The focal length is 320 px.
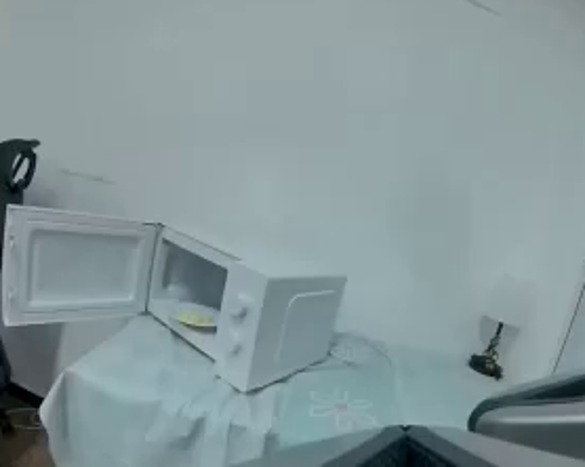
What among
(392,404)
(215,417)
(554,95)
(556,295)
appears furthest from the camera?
(554,95)

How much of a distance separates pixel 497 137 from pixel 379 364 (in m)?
0.956

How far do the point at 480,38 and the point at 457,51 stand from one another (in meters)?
0.132

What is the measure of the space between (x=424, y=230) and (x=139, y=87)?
1.173m

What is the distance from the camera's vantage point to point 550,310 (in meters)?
0.823

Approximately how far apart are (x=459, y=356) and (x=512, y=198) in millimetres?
671

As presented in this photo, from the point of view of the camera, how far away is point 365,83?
110.4 centimetres

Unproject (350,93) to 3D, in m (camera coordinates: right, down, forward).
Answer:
(0.182, -0.505, 1.109)

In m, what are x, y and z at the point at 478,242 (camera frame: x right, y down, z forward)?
(0.682, 0.021, 1.043)

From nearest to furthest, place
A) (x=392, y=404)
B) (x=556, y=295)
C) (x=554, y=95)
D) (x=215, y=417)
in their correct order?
(x=215, y=417) < (x=392, y=404) < (x=556, y=295) < (x=554, y=95)

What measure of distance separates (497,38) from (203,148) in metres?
1.216

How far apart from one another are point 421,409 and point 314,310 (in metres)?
0.360

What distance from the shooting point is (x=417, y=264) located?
3.528 ft

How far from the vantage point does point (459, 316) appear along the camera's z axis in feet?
3.441

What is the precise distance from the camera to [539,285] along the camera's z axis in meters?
0.918

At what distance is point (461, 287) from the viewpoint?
3.448 feet

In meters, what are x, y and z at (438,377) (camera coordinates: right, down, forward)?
(0.431, 0.451, 0.843)

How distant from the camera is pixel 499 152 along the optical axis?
103.1cm

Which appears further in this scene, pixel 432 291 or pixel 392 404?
pixel 432 291

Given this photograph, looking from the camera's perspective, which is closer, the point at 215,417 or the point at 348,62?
the point at 215,417

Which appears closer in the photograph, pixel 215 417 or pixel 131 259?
pixel 215 417

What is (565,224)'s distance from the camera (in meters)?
0.878

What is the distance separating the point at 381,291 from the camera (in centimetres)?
108.7
